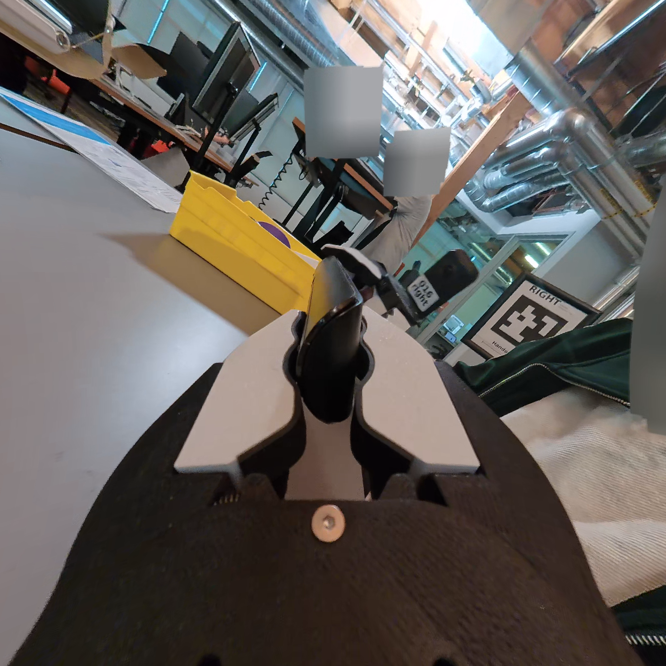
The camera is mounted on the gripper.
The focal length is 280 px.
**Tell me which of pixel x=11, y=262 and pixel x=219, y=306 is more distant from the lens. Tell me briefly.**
In this photo, of pixel x=11, y=262 and pixel x=219, y=306, the more distant one is pixel x=219, y=306.

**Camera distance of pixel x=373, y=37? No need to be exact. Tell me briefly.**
From where the picture was taken, pixel x=373, y=37 is about 395 centimeters away.

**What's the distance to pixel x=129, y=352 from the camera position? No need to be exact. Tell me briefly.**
The camera is separated from pixel x=129, y=352 by 21 centimeters.

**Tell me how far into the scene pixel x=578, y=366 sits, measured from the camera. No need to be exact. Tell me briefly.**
The camera is separated from pixel x=578, y=366 by 32 centimeters.

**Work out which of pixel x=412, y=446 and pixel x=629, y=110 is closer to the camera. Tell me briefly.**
Looking at pixel x=412, y=446 and pixel x=629, y=110, what sits nearer the lens is pixel x=412, y=446.

